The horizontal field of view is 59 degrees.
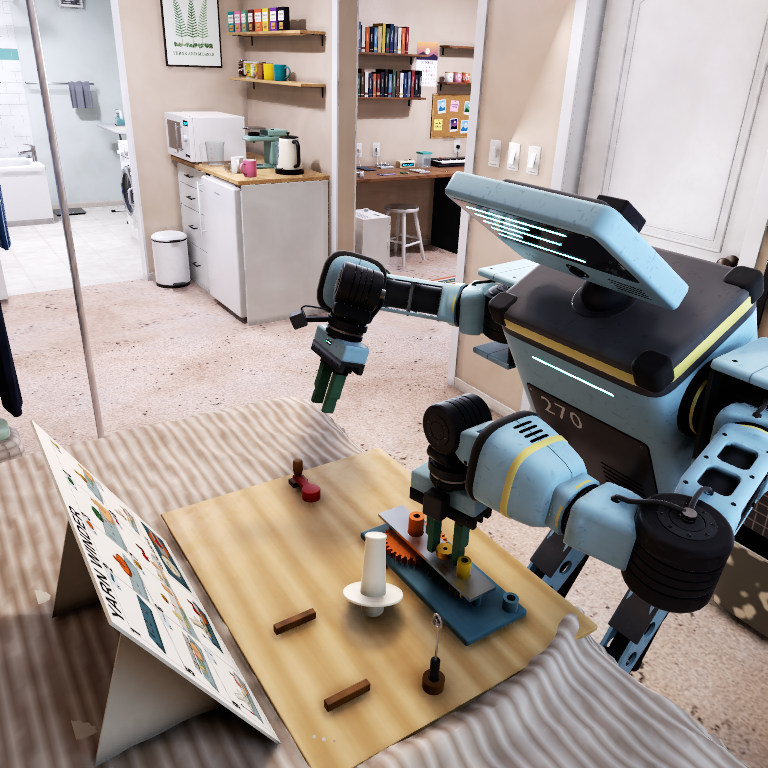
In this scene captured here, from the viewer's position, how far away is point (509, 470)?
78.0cm

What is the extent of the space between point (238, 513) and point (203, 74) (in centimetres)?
448.7

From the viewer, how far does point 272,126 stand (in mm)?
4775

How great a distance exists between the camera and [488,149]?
3045mm

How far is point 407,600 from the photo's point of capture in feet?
3.213

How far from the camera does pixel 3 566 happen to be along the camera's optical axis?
1.015 metres

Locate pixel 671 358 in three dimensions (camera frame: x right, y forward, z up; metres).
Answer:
(0.391, 0.925, 0.035)

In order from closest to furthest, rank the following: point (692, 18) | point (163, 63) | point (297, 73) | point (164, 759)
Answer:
point (164, 759)
point (692, 18)
point (297, 73)
point (163, 63)

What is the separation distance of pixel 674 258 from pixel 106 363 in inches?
131.04

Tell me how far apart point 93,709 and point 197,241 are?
4.430 m

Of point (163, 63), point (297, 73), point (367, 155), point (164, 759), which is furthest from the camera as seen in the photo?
point (367, 155)

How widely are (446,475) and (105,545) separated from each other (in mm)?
424

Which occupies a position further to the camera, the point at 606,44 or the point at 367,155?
the point at 367,155

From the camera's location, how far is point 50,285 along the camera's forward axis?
494.4cm

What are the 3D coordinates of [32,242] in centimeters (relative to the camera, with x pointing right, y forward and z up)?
(-311.7, 603.1, 125.5)

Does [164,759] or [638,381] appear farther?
[638,381]

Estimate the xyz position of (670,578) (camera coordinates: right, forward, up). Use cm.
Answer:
(28.9, 68.6, -19.6)

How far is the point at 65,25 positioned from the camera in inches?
265.44

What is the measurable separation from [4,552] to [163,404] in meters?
2.340

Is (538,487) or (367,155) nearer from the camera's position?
(538,487)

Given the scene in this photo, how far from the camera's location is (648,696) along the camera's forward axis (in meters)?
0.868

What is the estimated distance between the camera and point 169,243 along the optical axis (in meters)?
4.839

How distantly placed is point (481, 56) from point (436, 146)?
3246mm
